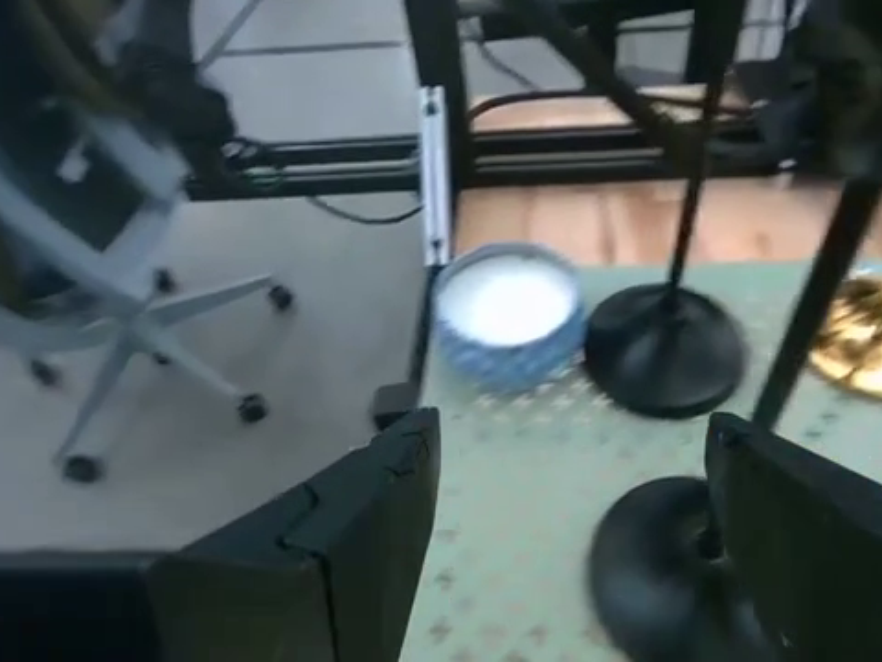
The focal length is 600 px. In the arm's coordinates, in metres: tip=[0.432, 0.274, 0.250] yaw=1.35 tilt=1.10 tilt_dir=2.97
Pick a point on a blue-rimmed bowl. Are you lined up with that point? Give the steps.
Blue-rimmed bowl: pixel (508, 302)
Where the gripper would land if it went straight down: (582, 619)
Offset right in the image: about -0.022 m
Offset up in the image: about 0.108 m
Image right, in the arm's axes = (cos(yaw), sin(yaw)) = (cos(1.35), sin(1.35)) = (0.219, 0.976)
Image up, in the arm's axes = (-sin(yaw), cos(yaw)) = (-0.976, 0.219)
Move = offset right * image right + offset up * image up = -0.022 * (0.219, 0.976) + 0.108 * (-0.976, 0.219) = (-0.110, 0.002) m
Target = tip + move = (0.432, 0.274) + (-0.110, 0.002) = (0.322, 0.276) m
Length of the move = sqrt((-0.110)^2 + 0.002^2) = 0.110 m
Lined up (within 0.02 m)? 0.110 >= 0.02, so no
